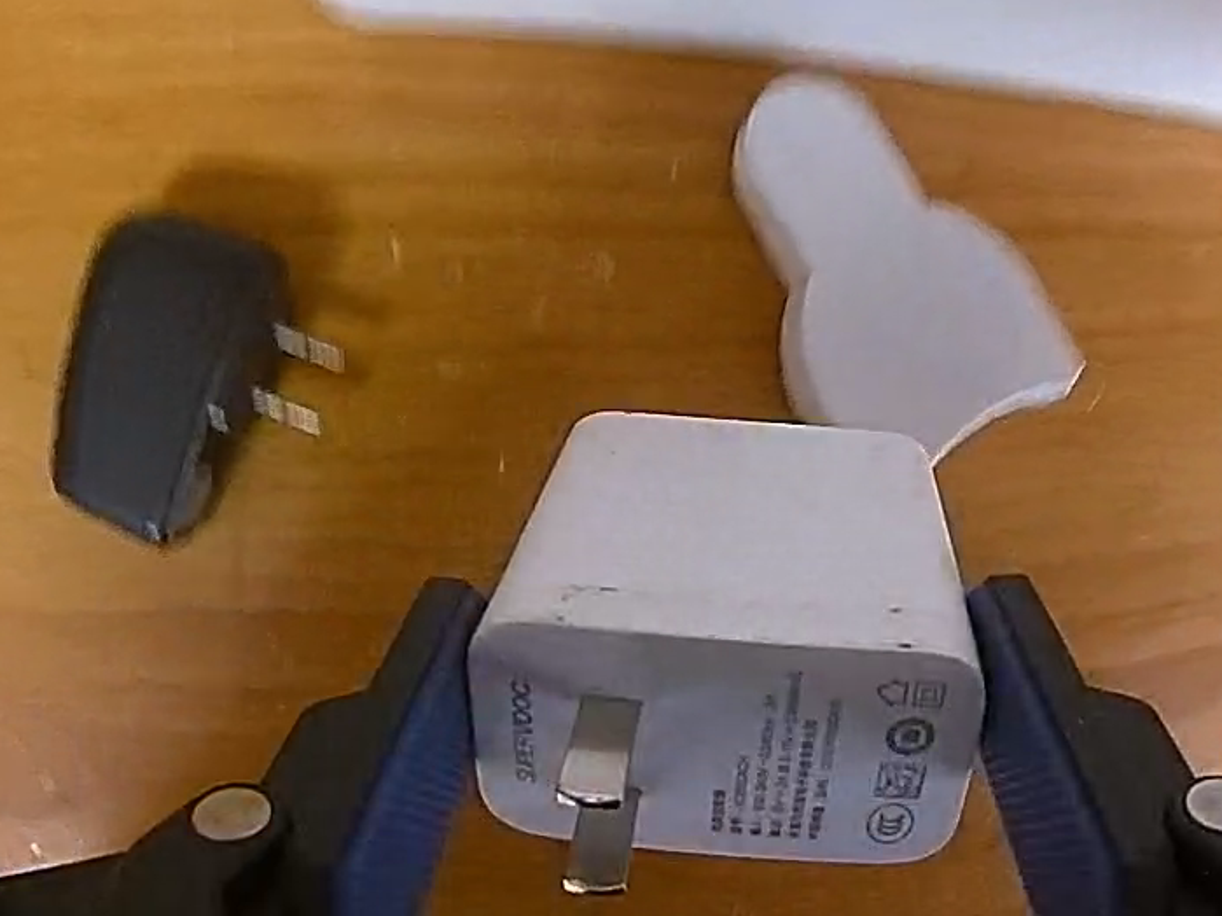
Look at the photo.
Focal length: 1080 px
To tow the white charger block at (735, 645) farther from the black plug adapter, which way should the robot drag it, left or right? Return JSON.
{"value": "right"}

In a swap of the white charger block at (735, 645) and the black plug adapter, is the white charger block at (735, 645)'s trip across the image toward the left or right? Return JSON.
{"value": "left"}

